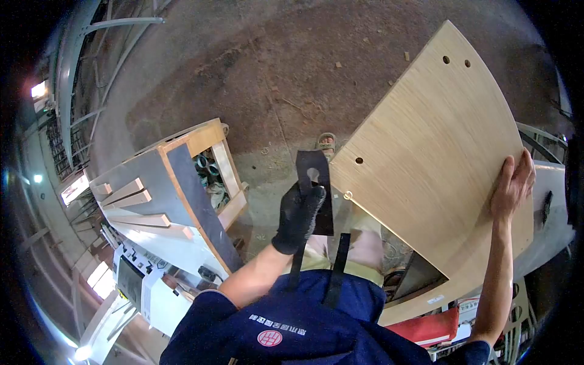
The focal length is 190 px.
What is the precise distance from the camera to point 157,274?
1.360m

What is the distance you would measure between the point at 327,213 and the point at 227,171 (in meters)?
0.907

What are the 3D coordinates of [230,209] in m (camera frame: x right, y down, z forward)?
(-0.380, 0.161, 1.080)

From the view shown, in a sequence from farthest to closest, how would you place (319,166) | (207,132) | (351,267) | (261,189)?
(261,189), (207,132), (351,267), (319,166)

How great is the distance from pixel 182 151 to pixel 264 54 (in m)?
0.809

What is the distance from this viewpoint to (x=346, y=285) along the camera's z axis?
0.445 meters

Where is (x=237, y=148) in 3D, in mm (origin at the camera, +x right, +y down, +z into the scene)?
(-400, -243, 1267)

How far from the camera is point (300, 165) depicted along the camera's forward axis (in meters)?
0.287

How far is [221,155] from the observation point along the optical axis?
104.5 centimetres

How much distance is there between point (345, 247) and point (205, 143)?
2.776 ft

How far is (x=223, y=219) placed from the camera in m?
1.019

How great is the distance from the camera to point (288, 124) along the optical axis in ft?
3.690

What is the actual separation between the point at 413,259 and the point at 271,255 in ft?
1.113

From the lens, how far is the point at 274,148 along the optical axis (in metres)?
1.215

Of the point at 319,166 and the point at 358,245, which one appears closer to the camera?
the point at 319,166

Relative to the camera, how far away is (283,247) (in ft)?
1.034

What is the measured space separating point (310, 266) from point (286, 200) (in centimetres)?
30.3

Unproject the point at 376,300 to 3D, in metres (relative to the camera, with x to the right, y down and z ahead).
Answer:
(0.234, 0.336, 0.421)

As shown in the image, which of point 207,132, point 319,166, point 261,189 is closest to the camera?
point 319,166

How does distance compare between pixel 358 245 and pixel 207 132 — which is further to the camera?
pixel 207 132

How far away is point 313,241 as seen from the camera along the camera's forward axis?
23.93 inches

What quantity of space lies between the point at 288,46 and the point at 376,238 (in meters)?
1.044
